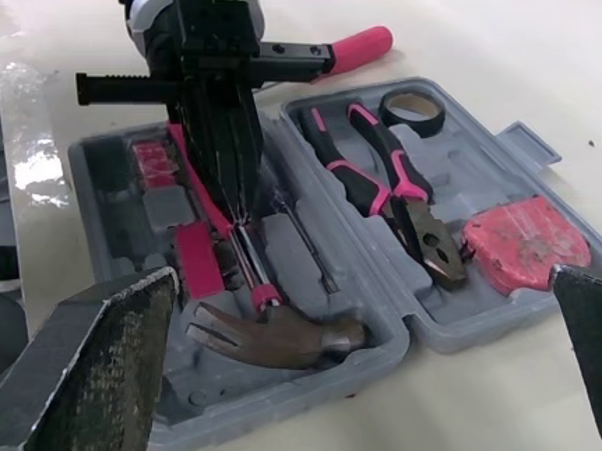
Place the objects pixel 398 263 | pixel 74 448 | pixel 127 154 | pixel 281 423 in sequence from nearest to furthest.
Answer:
pixel 74 448 < pixel 281 423 < pixel 398 263 < pixel 127 154

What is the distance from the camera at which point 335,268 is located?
0.881 ft

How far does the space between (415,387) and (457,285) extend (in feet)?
0.178

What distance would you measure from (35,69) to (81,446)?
16.90 inches

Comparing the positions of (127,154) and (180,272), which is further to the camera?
(127,154)

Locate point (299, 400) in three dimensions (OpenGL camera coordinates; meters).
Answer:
(-0.001, -0.071, -0.222)

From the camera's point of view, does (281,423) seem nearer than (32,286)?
Yes

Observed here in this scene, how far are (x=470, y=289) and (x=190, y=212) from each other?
147 millimetres

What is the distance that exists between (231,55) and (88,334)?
202 millimetres

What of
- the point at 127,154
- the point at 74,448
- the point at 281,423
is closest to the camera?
the point at 74,448

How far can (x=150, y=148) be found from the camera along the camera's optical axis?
1.076 feet

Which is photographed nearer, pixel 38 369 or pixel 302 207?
pixel 38 369

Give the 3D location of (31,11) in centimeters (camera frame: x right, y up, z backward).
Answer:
(-23.9, 18.9, -49.5)

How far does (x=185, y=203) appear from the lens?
0.293 metres

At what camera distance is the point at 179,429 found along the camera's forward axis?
20.7 cm

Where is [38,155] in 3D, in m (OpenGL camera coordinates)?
(-0.166, 0.044, -0.350)

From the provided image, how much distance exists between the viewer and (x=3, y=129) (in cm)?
37.2

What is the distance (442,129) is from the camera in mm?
358

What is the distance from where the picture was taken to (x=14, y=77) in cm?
41.9

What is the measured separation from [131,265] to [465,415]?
17.1 cm

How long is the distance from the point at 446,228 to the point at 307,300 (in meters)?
0.088

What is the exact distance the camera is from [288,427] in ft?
0.746

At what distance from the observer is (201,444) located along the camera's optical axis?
212 mm
